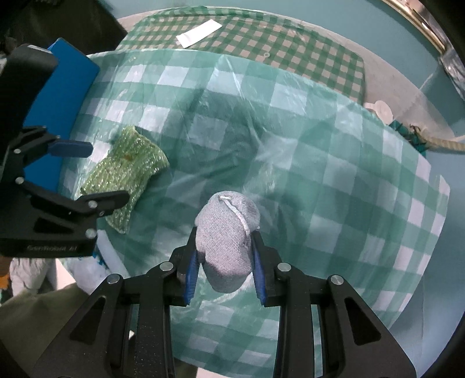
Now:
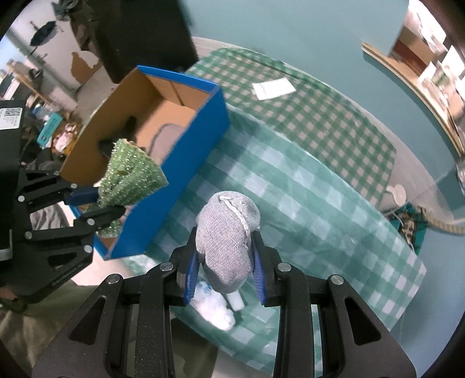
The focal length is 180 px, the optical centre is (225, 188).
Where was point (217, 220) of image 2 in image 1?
moved
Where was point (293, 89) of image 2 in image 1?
[220, 26]
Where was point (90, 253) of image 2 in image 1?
on the gripper
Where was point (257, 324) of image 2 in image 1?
hidden
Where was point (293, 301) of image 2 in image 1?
on the gripper
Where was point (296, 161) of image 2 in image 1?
[161, 64]
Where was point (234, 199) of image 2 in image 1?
moved
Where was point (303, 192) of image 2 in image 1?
[171, 92]
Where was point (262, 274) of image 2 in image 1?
on the gripper
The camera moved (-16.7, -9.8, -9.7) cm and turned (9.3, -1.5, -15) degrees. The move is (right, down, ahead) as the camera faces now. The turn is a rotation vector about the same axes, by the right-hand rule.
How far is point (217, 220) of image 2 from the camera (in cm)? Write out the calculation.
Match in image 1: it moved, so can't triangulate
Estimated depth ≈ 10.0 cm
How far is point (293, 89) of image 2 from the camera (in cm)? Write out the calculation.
Match in image 1: (220, 26)
Lens distortion: too large to triangulate
Estimated depth ≈ 72.0 cm
